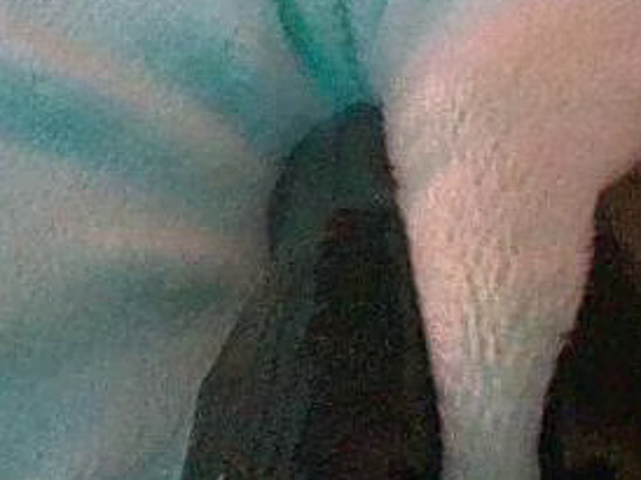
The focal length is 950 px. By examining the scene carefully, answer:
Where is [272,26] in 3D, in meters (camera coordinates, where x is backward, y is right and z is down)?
(-0.102, -0.005, -0.023)

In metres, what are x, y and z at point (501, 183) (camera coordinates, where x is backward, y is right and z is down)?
(-0.066, 0.013, -0.004)

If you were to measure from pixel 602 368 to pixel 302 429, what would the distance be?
20mm

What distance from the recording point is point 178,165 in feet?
0.31

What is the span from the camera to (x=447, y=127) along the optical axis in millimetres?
68

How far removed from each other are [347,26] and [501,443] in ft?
0.17

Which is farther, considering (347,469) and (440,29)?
(440,29)

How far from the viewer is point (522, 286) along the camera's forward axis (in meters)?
0.06

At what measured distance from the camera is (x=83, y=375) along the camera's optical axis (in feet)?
0.27

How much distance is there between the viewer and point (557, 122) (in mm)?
69

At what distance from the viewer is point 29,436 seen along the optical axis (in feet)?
0.26

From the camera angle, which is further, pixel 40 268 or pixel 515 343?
pixel 40 268

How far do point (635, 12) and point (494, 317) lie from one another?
3.2 centimetres

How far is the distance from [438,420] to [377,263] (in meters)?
0.01

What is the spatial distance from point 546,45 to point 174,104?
41 millimetres

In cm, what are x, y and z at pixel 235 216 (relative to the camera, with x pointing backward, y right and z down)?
(-9.8, -0.9, -0.3)

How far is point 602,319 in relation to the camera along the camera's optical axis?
0.210ft

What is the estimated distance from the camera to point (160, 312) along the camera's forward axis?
89 mm

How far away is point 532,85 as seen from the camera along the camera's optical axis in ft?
0.23
